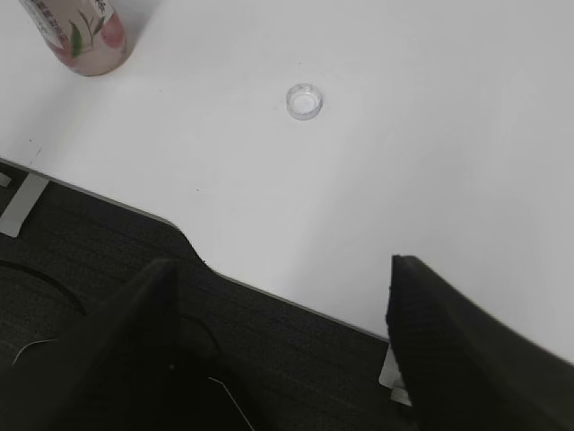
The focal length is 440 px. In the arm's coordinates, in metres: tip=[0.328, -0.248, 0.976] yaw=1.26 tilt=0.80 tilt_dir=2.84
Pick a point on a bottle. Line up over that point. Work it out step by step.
Bottle: at (82, 30)
Where the gripper would land: (279, 363)
Error right in the picture ≈ -0.153 m
Error up in the picture ≈ 0.229 m
Picture right, in the arm's axes = (cos(yaw), sin(yaw)) = (cos(1.26), sin(1.26)) = (0.306, 0.952)
Picture up, in the arm's axes = (-sin(yaw), cos(yaw)) = (-0.952, 0.306)
Move = error right · picture right + error up · picture up = -0.153 · (0.306, 0.952) + 0.229 · (-0.952, 0.306) = (-0.265, -0.076) m
New position = tip + move = (0.328, -0.248) + (-0.265, -0.076) = (0.063, -0.324) m
Length of the move = √((-0.265)² + (-0.076)²) = 0.276 m
Already lined up (within 0.02 m)? 0.276 ≥ 0.02, so no
